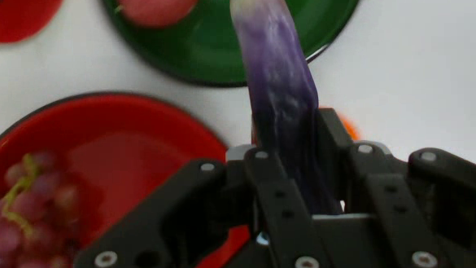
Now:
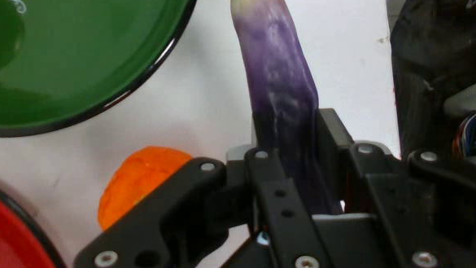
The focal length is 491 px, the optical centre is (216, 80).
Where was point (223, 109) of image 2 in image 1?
[367, 85]
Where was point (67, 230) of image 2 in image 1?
hidden
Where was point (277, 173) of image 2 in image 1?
on the gripper
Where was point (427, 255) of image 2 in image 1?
on the gripper
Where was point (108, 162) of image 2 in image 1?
hidden
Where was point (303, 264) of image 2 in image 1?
on the gripper
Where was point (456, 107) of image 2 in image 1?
out of view
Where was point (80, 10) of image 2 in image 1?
out of view
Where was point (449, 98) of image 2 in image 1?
out of view
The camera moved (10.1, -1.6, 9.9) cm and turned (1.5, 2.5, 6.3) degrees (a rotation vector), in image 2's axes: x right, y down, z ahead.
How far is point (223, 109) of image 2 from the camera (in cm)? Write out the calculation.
Match in image 1: (367, 85)
Lens distortion: small
With the camera's turn undone = (367, 85) rotated by (-1.5, -2.5, -6.3) degrees = (344, 82)
Disparity in x = 344 - 223 = 121 px
Pixels from centre = 344 - 216 = 128 px
Depth = (focal length * move right - pixels from centre * move ahead) / disparity = (491 * 10.1 - 128 * 9.9) / 121 = (4959.1 - 1267.2) / 121 = 3691.9 / 121 = 30.5 cm
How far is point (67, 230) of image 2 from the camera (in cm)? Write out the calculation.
Match in image 1: hidden, so can't triangulate
Depth by eye: about 29.6 cm
